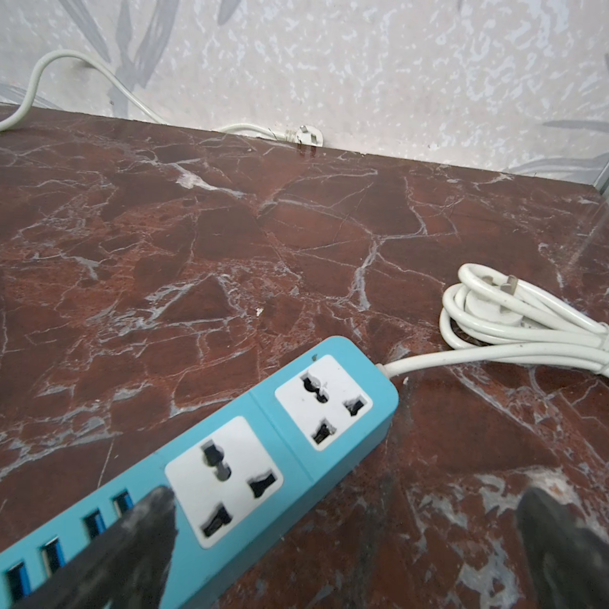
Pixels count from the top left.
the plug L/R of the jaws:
Right
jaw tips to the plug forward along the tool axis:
13 cm
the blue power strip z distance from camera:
14 cm
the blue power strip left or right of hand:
Left
